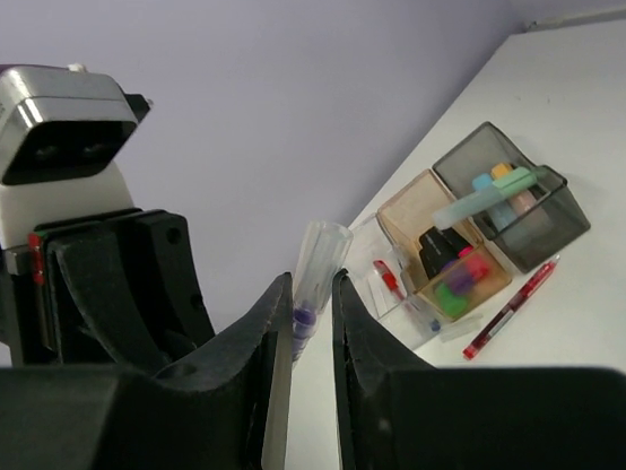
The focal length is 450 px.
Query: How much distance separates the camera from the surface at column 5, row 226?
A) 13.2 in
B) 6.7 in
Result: B)
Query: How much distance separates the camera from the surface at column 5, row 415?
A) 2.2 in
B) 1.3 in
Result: B)
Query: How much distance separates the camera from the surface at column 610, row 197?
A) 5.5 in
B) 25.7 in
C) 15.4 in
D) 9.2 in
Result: C)
